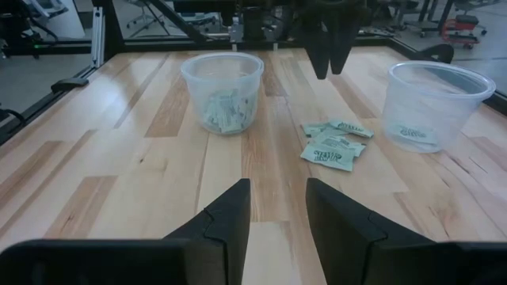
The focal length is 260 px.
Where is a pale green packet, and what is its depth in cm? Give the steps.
Pixel: (333, 157)
Edge pixels: (304, 150), (352, 161)
Apparent span = √((352 - 304)² + (161 - 150)²) = 49 px
True span ≈ 5.8 cm
Distance from the camera = focal length · true span / apparent span = 260 · 5.8 / 49 = 30.8 cm
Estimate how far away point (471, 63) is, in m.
3.20
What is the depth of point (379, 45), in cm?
70.4
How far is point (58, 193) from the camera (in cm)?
26.9
